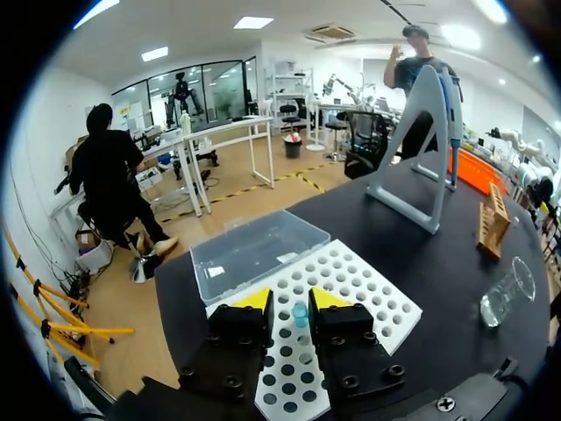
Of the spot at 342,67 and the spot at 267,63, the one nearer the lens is the spot at 267,63.
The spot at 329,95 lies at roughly 259 centimeters from the camera.
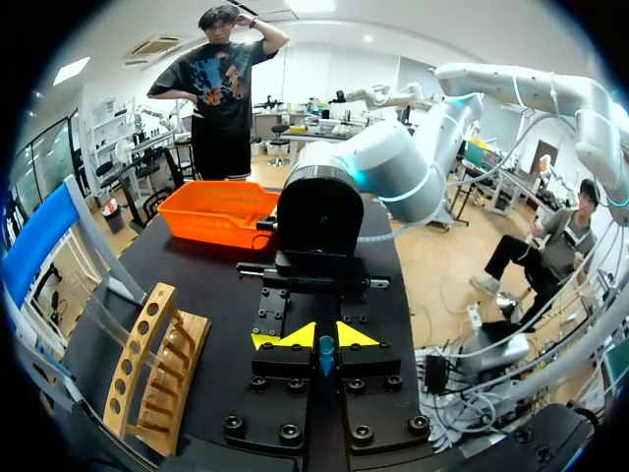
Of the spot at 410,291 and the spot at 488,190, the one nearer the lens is the spot at 410,291.
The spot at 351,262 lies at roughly 19 centimeters from the camera.
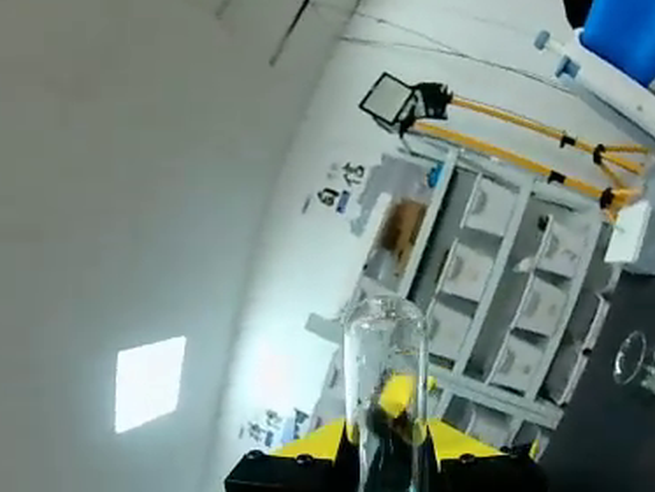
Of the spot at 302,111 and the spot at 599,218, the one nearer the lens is the spot at 599,218.
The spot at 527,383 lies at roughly 160 centimeters from the camera.
